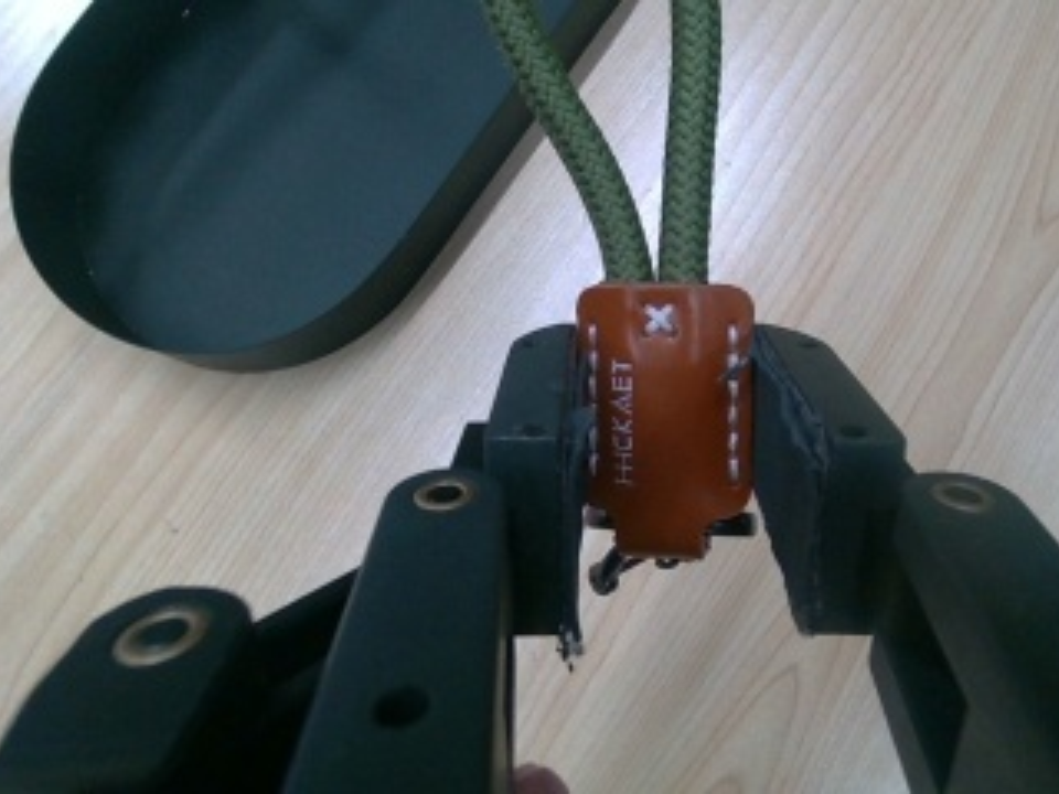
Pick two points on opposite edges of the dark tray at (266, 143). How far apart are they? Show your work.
Actual size: about 16.8 cm
Opposite edges: (11, 185), (484, 185)
Size in pixels = 484 - 11 = 473 px
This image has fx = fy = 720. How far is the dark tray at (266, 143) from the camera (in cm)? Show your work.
Depth = focal length * actual size / size in pixels = 720 * 16.8 / 473 = 25.6 cm
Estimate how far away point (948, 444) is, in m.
0.25
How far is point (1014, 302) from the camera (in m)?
0.25
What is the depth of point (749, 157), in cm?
26.9
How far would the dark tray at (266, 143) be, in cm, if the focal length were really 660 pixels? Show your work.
Depth = focal length * actual size / size in pixels = 660 * 16.8 / 473 = 23.4 cm
